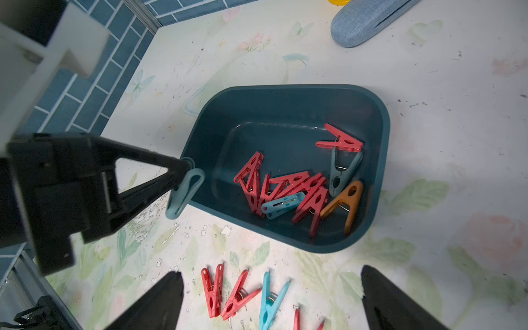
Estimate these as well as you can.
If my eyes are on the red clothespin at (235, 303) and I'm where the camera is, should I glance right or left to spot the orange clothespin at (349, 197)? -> right
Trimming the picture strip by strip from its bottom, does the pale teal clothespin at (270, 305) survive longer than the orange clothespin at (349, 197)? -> no
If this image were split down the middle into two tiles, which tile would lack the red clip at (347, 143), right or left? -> left
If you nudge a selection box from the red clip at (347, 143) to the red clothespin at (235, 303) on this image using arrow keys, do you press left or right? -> left
